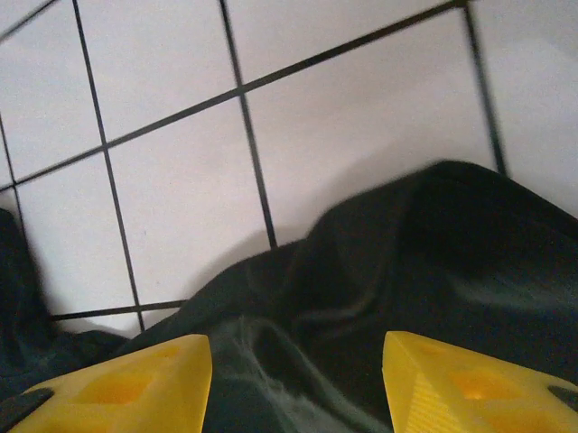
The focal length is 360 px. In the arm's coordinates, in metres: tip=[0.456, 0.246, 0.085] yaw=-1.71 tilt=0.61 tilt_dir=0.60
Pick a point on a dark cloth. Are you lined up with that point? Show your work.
Dark cloth: pixel (39, 352)
Spot straight below the gripper: (363, 294)
Error right in the picture ~ -0.221 m
Error up in the picture ~ -0.056 m
Picture right, in the arm's axes = (cos(yaw), sin(yaw)) = (cos(-1.71), sin(-1.71)) = (-0.139, -0.990)
Picture up, in the arm's axes = (-sin(yaw), cos(yaw)) = (0.990, -0.139)
Move = error right * picture right + error up * picture up = -0.221 * (-0.139, -0.990) + (-0.056) * (0.990, -0.139) = (-0.025, 0.227) m
New position = tip + move = (0.456, 0.246) + (-0.025, 0.227) = (0.431, 0.473) m
Length of the move = sqrt((-0.025)**2 + 0.227**2) = 0.228 m
Lined up (within 0.02 m)? 0.228 >= 0.02, so no
